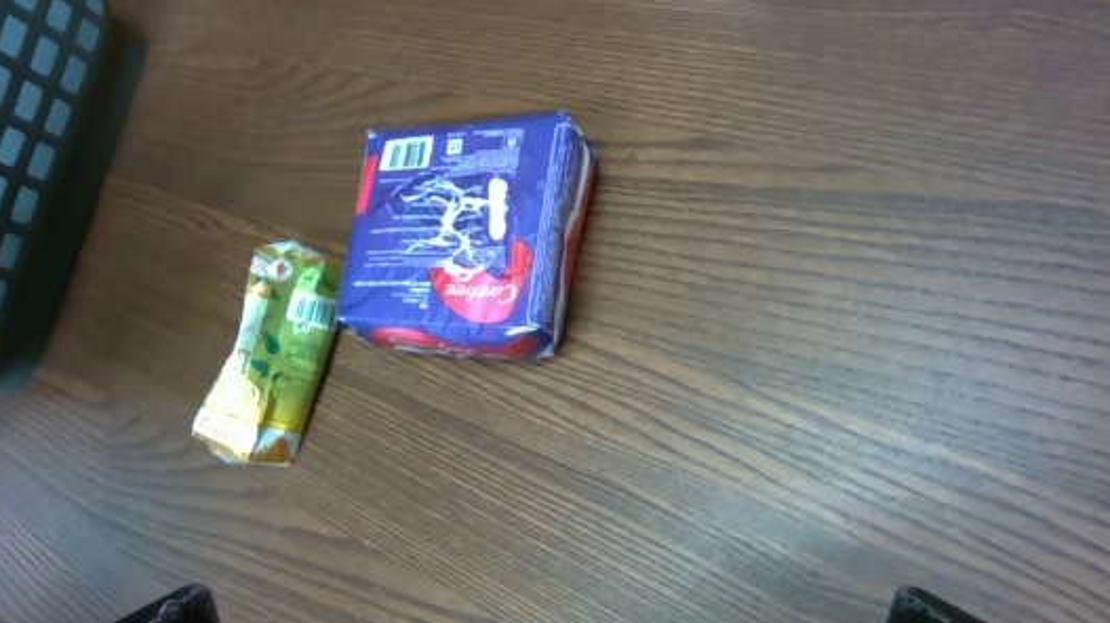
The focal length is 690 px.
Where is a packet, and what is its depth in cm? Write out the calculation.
Position in the image: (251, 417)
Edges: (237, 462), (308, 248)
Span in the image = sqrt((308 - 237)**2 + (462 - 248)**2) = 225 px
Actual span ~ 13.5 cm
Depth = focal length * actual span / span in the image = 690 * 13.5 / 225 = 41.4 cm
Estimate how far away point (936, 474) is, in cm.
29.7
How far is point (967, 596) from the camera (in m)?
0.28
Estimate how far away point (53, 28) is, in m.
0.52
